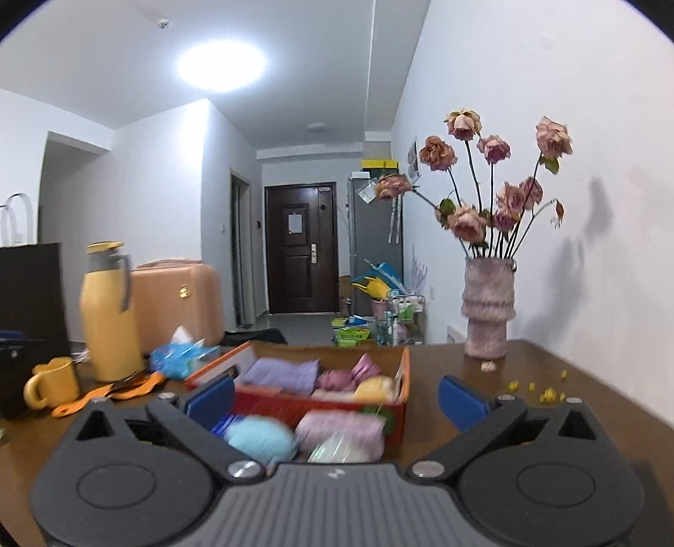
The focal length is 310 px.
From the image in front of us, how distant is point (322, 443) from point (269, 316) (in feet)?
15.494

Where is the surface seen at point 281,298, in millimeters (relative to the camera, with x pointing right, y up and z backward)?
(-917, 88, -4968)

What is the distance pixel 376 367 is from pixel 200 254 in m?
2.666

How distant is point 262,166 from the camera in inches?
183.58

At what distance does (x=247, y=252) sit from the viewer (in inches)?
163.52

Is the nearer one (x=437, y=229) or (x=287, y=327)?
(x=437, y=229)

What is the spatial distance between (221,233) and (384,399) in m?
3.320

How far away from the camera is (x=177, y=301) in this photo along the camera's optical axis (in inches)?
26.84

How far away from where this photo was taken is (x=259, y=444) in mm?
324

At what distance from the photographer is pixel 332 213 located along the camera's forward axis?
4773 millimetres

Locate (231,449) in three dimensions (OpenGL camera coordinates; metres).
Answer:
(-0.024, -0.032, -0.061)

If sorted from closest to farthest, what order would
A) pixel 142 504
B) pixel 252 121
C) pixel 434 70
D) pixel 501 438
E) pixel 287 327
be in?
pixel 142 504 < pixel 501 438 < pixel 434 70 < pixel 252 121 < pixel 287 327

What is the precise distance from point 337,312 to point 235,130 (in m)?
3.110

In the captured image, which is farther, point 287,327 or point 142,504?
point 287,327

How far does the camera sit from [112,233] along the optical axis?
2714mm

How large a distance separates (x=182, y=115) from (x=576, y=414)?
142.24 inches

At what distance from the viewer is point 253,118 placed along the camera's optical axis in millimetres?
3211

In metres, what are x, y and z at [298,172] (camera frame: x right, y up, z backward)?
(-0.637, 2.084, -4.659)

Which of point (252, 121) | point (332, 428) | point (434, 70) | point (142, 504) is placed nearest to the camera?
point (142, 504)

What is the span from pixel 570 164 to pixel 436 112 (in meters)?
1.292

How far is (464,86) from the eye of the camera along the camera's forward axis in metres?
1.047

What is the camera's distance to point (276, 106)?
297.6 cm

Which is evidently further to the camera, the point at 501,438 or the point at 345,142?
the point at 345,142
